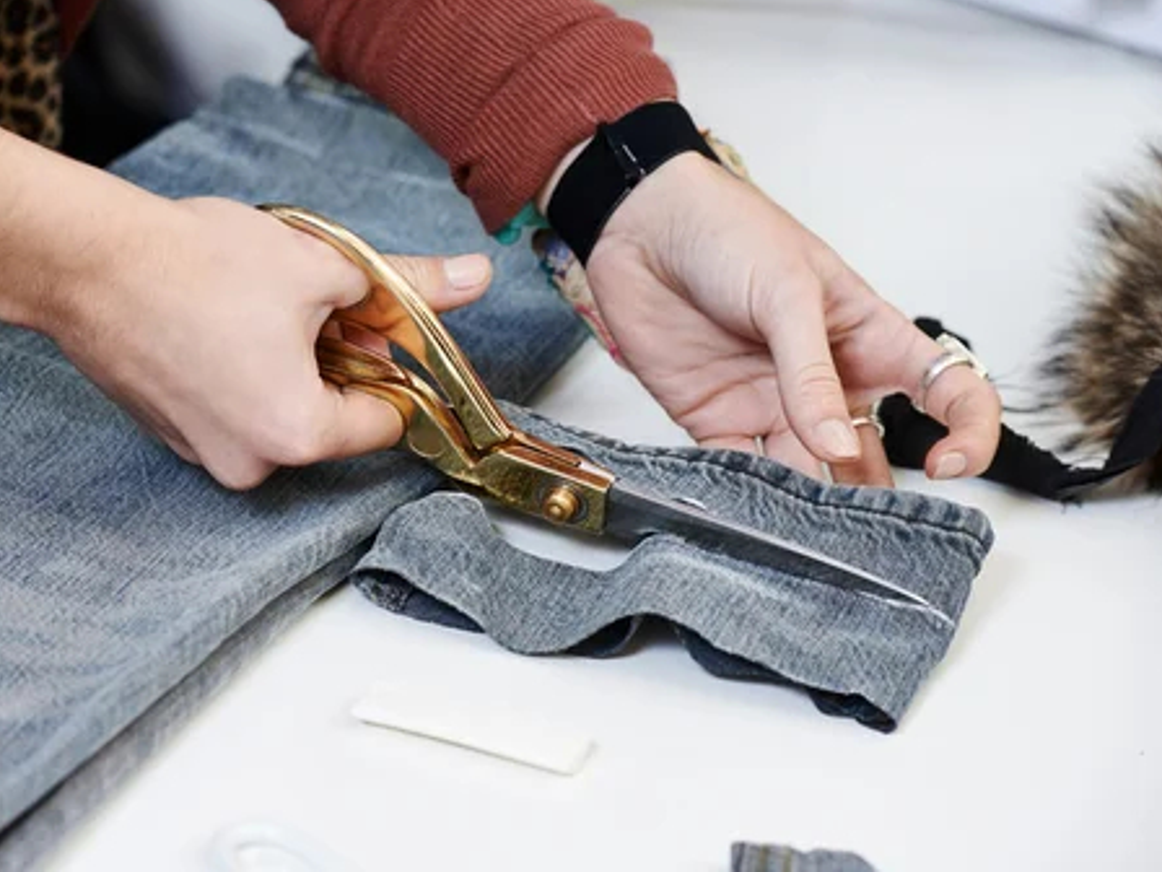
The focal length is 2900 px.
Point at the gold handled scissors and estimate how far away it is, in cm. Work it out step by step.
Location: (517, 455)
Opposite edges: (268, 211), (948, 621)
Apparent span = sqrt((948 - 268)^2 + (621 - 211)^2) = 794 px
Actual span ≈ 22.9 cm
Distance = focal length * actual span / apparent span = 2900 * 22.9 / 794 = 83.6 cm
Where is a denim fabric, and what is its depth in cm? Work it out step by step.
Location: (704, 582)
Opposite edges: (367, 556), (968, 593)
Apparent span = sqrt((968 - 367)^2 + (593 - 556)^2) = 602 px
Actual span ≈ 16.9 cm
Distance = focal length * actual span / apparent span = 2900 * 16.9 / 602 = 81.4 cm
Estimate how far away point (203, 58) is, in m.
1.174
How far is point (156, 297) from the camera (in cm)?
83.2
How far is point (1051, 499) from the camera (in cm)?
89.0
